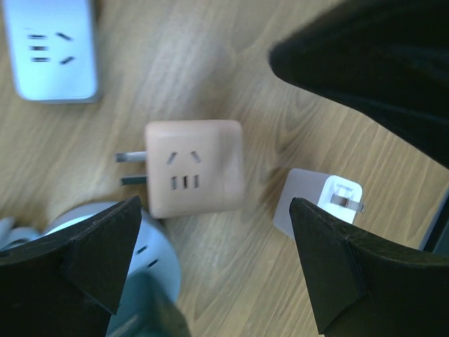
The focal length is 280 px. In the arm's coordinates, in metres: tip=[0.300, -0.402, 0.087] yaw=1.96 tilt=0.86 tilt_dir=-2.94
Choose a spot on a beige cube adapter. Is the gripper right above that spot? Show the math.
Beige cube adapter: pixel (193, 157)
Spot straight below the gripper: (211, 198)
Offset right in the image ≈ -0.011 m
Offset up in the image ≈ 0.024 m
Image right, in the arm's axes = (cos(yaw), sin(yaw)) = (cos(1.96), sin(1.96)) = (-0.379, 0.925)
Image up, in the arm's axes = (-sin(yaw), cos(yaw)) = (-0.925, -0.379)
Move = offset right · image right + offset up · image up = -0.011 · (-0.379, 0.925) + 0.024 · (-0.925, -0.379) = (-0.018, -0.019) m
New position = tip + move = (0.300, -0.402) + (-0.018, -0.019) = (0.282, -0.421) m
Length of the move = √((-0.018)² + (-0.019)²) = 0.026 m
Lined up (within 0.02 m)? 0.026 ≥ 0.02, so no
